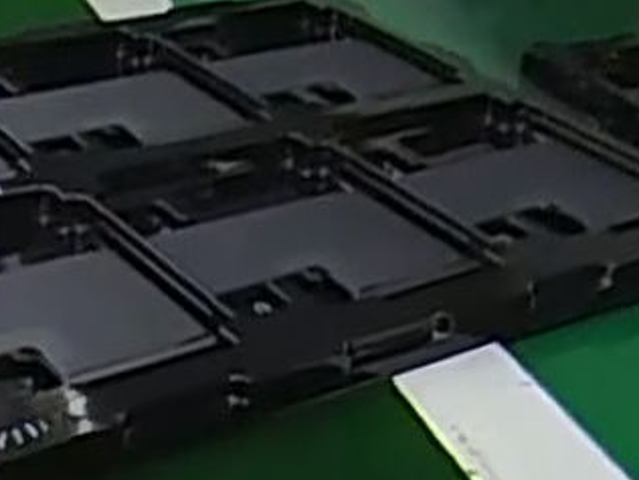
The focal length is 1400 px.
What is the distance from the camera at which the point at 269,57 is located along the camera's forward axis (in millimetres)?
641

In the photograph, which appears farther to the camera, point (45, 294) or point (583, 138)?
point (583, 138)

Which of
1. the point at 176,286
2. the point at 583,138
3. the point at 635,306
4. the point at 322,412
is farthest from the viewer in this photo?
the point at 583,138

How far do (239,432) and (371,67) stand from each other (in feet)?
0.989

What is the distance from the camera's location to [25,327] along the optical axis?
0.409m

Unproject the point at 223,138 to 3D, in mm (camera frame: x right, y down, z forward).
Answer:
(-37, -39, 546)

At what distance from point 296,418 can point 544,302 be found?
0.104m

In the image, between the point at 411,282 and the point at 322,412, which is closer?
the point at 322,412

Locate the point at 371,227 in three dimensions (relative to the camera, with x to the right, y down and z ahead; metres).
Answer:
(0.018, -0.004, 0.494)

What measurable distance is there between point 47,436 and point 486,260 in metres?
0.176

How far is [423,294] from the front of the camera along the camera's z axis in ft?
1.458

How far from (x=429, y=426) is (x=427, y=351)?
37 millimetres

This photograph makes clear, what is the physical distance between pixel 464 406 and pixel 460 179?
0.151 m

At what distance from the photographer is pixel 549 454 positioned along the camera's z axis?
1.238 feet

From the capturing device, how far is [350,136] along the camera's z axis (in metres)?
0.562

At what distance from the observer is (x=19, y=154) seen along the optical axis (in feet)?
1.674

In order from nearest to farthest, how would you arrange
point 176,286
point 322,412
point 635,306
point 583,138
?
1. point 322,412
2. point 176,286
3. point 635,306
4. point 583,138

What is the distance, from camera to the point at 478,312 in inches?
17.49

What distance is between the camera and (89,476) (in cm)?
35.7

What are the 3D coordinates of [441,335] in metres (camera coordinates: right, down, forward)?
(0.037, 0.029, 0.428)

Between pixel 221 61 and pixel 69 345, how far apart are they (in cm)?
25.1

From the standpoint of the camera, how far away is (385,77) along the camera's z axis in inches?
24.89
